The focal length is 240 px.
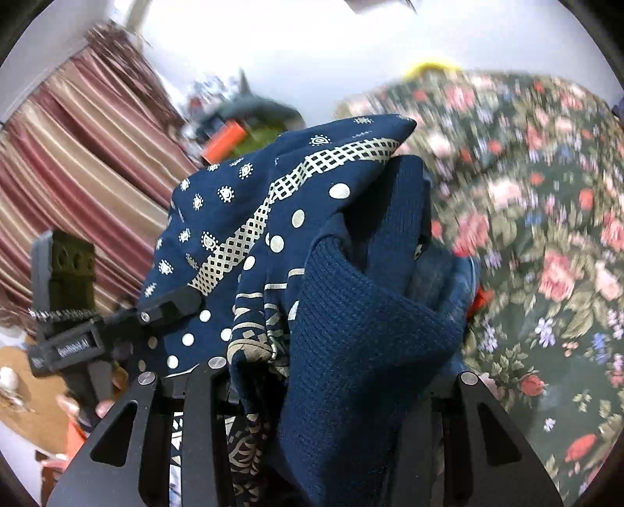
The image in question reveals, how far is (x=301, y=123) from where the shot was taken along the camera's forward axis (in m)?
1.405

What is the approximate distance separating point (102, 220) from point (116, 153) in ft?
1.581

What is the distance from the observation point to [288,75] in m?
1.108

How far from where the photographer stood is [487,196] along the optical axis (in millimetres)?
231

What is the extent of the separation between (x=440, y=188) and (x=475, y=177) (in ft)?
0.193

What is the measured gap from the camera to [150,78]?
47.50 inches

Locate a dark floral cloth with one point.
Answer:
(538,218)

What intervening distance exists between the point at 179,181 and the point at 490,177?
5.608ft

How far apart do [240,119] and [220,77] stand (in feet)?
1.460

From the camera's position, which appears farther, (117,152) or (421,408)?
(117,152)

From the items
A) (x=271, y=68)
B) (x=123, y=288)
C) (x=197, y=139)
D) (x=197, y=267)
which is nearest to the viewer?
(x=197, y=267)

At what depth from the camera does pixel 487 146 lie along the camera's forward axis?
0.246 meters

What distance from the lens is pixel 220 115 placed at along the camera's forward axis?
1.134 metres

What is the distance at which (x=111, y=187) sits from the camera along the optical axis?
3.843 feet

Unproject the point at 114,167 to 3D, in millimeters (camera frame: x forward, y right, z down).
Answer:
(1183, -1306, -620)

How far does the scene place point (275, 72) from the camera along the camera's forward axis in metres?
1.109

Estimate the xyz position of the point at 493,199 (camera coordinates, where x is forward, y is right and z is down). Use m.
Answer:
(0.220, 0.229, -0.071)

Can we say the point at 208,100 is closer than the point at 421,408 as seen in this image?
No
